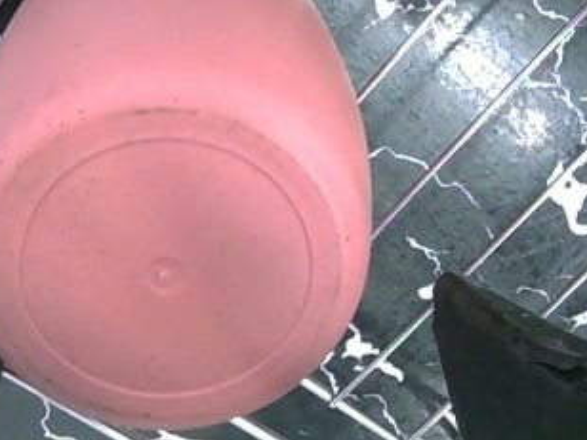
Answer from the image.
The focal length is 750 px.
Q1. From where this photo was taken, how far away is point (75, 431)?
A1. The camera is 264 mm from point (75, 431).

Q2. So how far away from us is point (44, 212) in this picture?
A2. Approximately 89 mm.

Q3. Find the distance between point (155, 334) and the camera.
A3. I'd say 100 mm.

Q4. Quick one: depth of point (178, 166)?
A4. Around 89 mm.

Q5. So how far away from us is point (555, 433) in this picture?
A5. That's 99 mm.

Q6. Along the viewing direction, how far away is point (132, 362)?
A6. Estimated at 102 mm.

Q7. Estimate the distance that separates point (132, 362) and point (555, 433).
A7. ~56 mm

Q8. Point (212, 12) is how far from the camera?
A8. 101 mm.

